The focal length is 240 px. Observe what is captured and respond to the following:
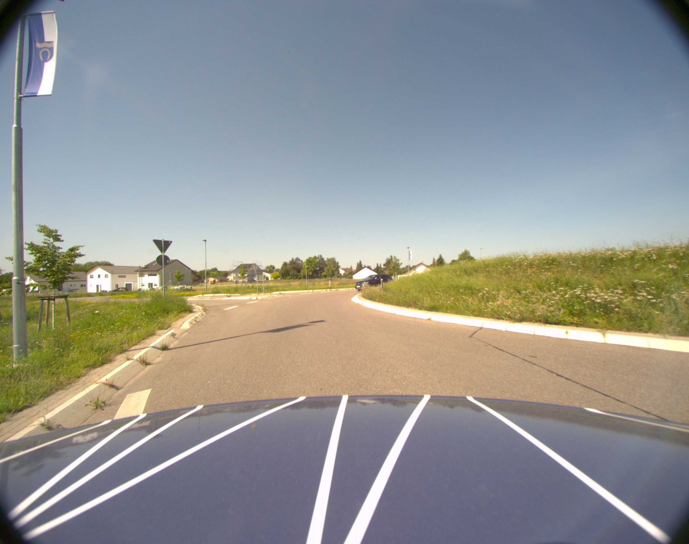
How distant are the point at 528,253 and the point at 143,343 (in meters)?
15.0

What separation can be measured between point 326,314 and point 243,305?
24.6ft

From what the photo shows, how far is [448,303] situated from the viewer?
8282 millimetres

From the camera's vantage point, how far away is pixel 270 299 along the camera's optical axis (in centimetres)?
1862

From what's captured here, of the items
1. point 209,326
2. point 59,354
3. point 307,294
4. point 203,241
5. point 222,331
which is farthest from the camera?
point 203,241

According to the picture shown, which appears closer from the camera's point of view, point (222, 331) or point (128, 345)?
point (128, 345)

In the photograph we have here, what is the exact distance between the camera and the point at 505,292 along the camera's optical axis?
752cm

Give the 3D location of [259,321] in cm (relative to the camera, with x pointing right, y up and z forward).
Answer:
(-317, -173, 892)

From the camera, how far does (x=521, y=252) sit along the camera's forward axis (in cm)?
1289

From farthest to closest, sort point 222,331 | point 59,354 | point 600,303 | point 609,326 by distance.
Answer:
point 222,331 > point 600,303 > point 609,326 > point 59,354

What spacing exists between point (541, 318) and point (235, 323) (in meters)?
9.15

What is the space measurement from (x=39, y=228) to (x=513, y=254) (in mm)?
20867

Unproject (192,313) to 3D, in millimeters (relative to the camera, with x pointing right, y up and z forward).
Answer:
(-6719, -1690, 10574)

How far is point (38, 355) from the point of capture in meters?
4.40

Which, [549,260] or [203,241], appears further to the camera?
[203,241]

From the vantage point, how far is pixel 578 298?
5882mm

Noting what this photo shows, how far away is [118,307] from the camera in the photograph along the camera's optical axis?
540 inches

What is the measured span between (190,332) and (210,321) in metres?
2.04

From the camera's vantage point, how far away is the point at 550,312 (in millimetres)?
5772

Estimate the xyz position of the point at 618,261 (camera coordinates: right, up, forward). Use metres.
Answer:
(9.04, 0.45, 8.02)

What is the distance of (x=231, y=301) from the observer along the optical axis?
1823 centimetres

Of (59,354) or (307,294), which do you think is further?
(307,294)

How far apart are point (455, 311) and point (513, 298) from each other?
1.59 m
